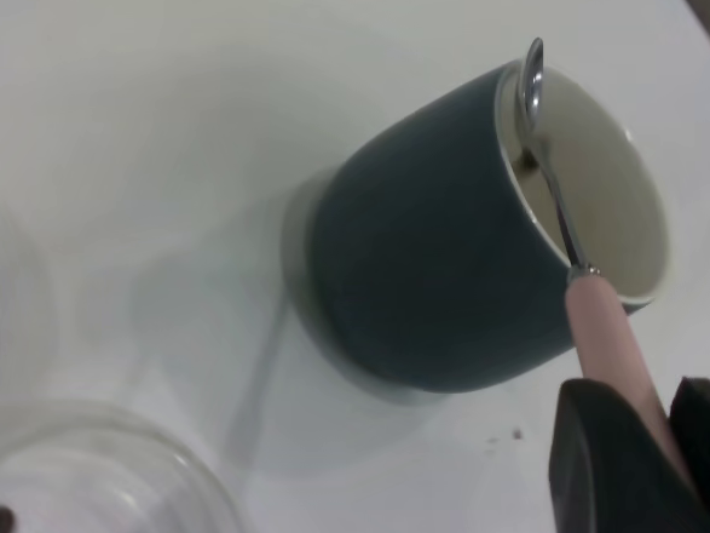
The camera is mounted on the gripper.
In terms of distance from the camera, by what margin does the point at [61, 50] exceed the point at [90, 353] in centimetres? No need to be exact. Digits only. 3
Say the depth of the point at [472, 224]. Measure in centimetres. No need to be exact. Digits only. 20
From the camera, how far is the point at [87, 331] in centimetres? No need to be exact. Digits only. 20
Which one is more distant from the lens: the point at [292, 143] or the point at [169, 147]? point at [292, 143]
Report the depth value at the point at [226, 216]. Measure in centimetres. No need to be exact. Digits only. 24
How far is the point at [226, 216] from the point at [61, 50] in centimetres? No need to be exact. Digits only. 7
